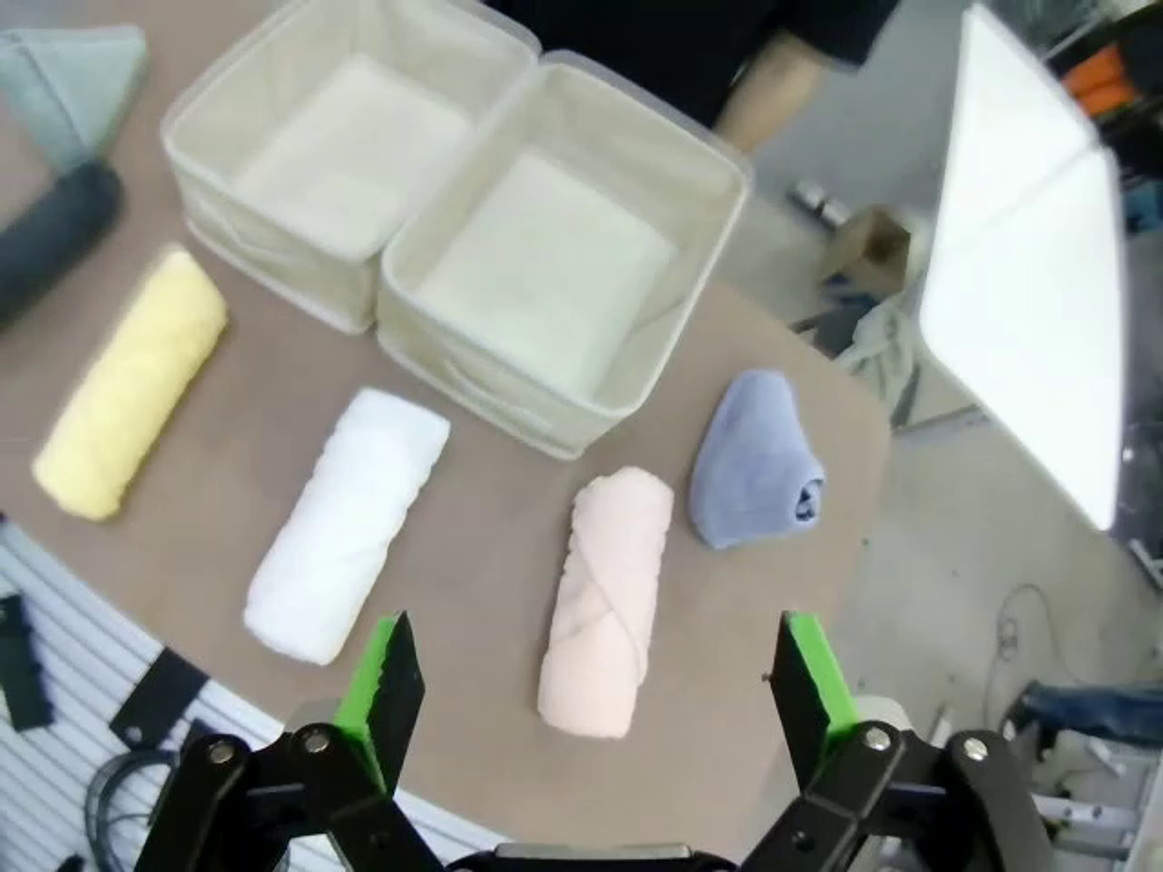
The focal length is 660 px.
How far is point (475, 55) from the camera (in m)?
0.546
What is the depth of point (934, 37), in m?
2.536
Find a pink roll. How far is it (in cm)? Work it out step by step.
Position in the image: (607, 594)
Edges: (581, 736), (633, 467)
Size in pixels = √((633 − 581)² + (736 − 467)²) = 274 px
Actual size ≈ 22.8 cm
Distance from the camera = focal length × actual size / size in pixels = 660 × 22.8 / 274 = 54.9 cm
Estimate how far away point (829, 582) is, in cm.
67.6
